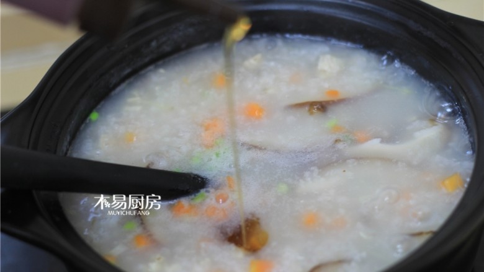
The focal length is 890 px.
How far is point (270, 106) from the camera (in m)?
0.43
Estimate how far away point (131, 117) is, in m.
0.43
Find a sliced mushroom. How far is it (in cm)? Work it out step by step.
Pixel: (404, 150)
Endpoints: (347, 155), (446, 137)
Span in pixels = √((446 - 347)² + (155 - 137)²) = 101 px
Real span ≈ 4.5 cm
Depth = focal length × real span / span in pixels = 890 × 4.5 / 101 = 39.7 cm
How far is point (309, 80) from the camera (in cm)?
44.3
